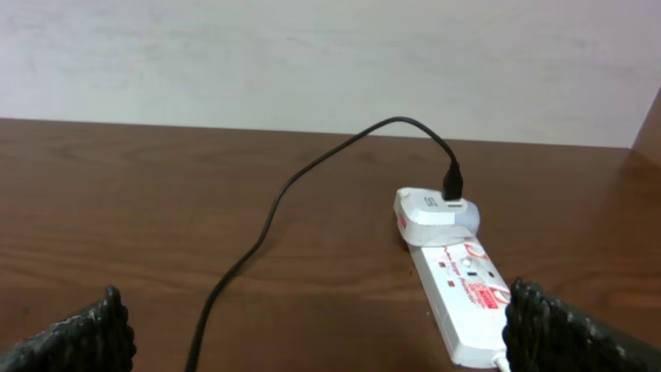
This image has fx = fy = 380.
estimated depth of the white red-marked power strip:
12.1 inches
